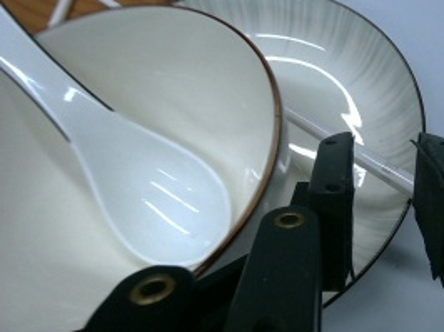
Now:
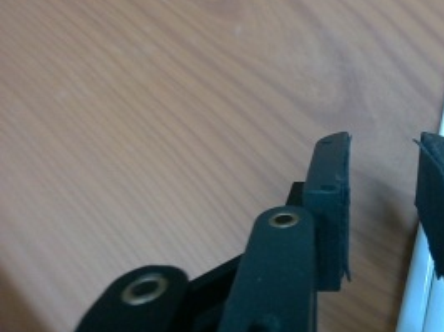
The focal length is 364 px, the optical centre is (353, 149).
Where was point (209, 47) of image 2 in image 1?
out of view
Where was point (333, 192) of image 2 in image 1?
on the gripper
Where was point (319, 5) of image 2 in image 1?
out of view
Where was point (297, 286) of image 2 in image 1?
on the gripper
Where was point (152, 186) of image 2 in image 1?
out of view
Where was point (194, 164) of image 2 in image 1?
out of view
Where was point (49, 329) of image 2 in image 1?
out of view
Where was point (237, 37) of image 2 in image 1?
out of view
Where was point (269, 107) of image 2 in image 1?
out of view
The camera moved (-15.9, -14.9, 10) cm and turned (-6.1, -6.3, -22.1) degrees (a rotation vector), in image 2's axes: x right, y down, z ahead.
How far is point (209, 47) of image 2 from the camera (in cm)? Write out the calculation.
In image 1: out of view, so can't triangulate
Estimated depth ≈ 14.3 cm
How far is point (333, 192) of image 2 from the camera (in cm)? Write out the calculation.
In image 1: it moves with the camera, so can't triangulate
Estimated depth ≈ 7.2 cm
